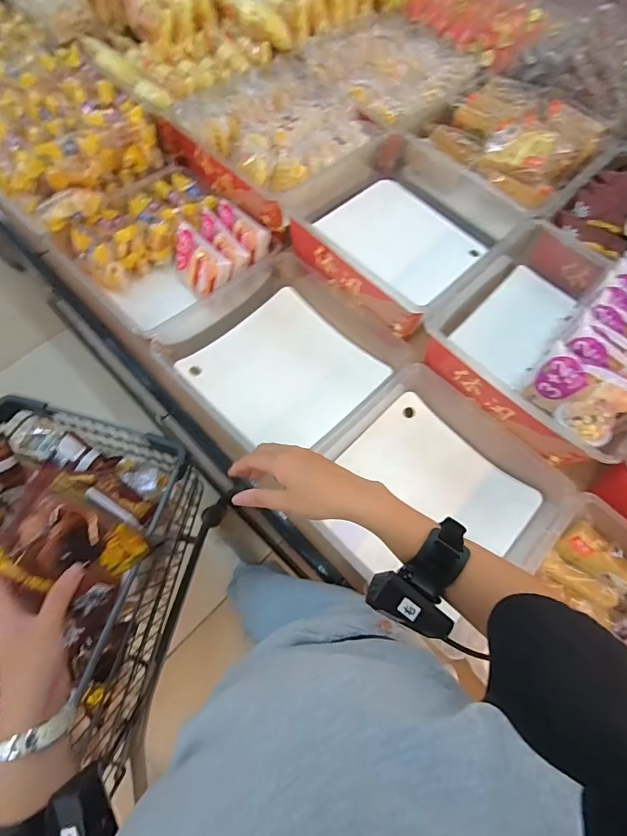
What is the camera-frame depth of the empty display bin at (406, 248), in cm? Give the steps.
Edges: (325, 170), (467, 282)
Actual size across the view ≈ 31.7 cm
Apparent size = √((467 - 325)² + (282 - 170)²) = 181 px
Focal length ≈ 410 px
Depth = focal length · actual size / apparent size = 410 · 31.7 / 181 = 71.8 cm
